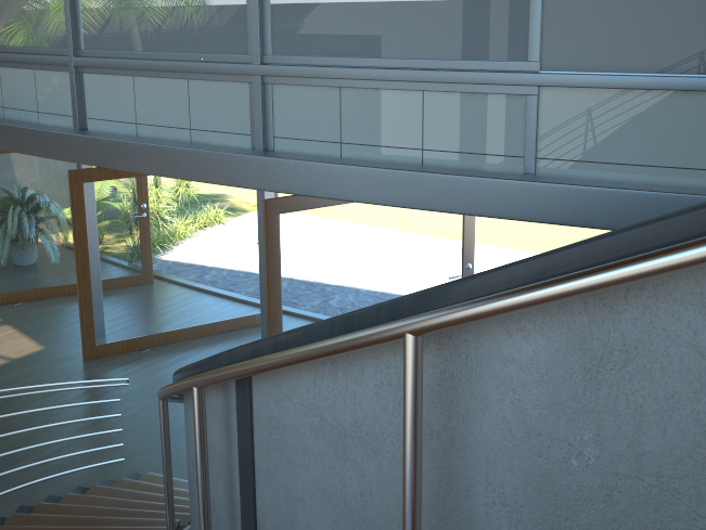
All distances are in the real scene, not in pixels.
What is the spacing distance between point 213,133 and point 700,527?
293 inches

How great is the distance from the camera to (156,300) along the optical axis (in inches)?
395

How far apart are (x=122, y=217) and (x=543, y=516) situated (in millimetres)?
8251

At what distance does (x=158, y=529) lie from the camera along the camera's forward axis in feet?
16.5

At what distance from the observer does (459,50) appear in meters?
7.19

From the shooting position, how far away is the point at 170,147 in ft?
28.3

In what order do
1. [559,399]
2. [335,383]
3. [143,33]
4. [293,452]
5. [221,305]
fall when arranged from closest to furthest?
[559,399], [335,383], [293,452], [143,33], [221,305]

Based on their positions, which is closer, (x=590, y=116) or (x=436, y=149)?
(x=590, y=116)

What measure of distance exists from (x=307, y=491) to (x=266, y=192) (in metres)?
6.08

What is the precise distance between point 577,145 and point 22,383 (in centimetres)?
566

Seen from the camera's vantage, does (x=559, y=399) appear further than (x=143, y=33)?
No

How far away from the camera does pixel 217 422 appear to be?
10.2 feet

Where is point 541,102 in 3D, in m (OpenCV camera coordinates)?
(1.36, -1.18, 6.98)

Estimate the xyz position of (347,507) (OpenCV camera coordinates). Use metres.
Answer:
(-0.01, 0.59, 2.37)

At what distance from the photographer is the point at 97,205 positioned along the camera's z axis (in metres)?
9.44

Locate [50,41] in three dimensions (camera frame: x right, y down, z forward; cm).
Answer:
(-317, -234, 988)

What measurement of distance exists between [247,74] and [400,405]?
647cm

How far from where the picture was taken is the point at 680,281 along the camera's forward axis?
1571 millimetres

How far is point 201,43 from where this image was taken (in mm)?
8525

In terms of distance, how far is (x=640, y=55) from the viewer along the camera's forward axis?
6.59 meters

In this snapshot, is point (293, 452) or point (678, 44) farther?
point (678, 44)

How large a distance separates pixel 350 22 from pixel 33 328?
541 centimetres

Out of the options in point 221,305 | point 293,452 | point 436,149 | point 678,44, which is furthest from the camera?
point 221,305
